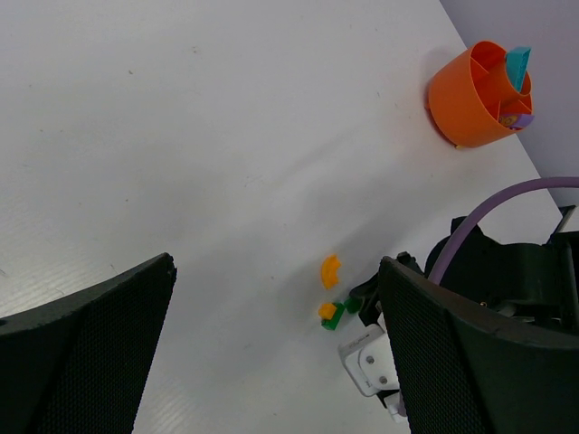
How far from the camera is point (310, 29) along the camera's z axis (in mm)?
502

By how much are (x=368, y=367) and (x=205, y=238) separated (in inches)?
8.04

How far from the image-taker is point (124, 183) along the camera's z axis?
1.143 feet

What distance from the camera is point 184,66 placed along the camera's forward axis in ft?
1.321

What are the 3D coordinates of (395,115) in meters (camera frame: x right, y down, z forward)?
(0.166, -0.160, 0.544)

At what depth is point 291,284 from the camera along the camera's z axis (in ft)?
1.339

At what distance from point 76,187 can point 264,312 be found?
22.5cm

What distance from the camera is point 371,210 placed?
0.484m

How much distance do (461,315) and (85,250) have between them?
32.9 cm

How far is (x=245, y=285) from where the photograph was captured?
0.383m

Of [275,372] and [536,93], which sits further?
[536,93]

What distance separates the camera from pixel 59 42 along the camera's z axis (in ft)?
1.141

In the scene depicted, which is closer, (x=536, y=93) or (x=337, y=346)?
(x=337, y=346)

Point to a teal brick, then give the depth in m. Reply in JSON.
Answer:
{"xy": [517, 66], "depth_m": 0.488}

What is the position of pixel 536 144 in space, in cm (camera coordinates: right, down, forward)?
(51.0, -15.4, 71.7)

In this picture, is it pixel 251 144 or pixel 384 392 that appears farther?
pixel 251 144

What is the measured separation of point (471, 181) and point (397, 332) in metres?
0.559

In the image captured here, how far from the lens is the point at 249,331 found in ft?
1.229
